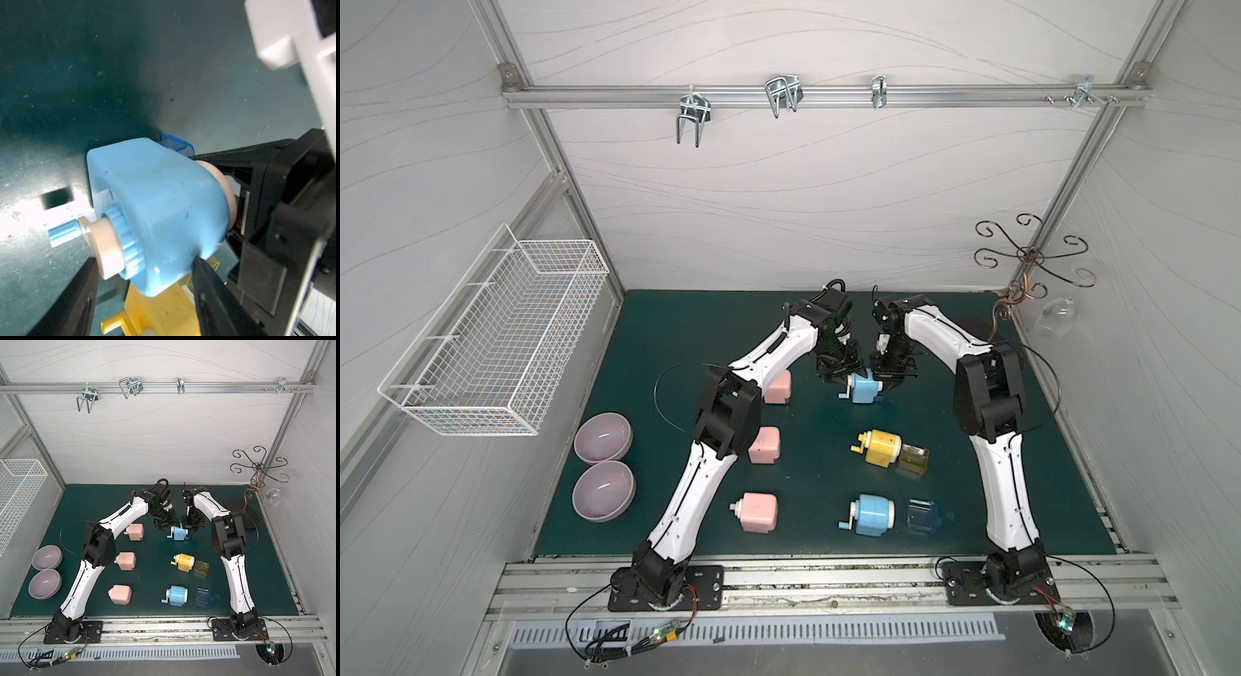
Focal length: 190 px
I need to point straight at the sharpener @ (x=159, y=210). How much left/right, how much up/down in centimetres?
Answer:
right 0.6 cm; up 3.4 cm
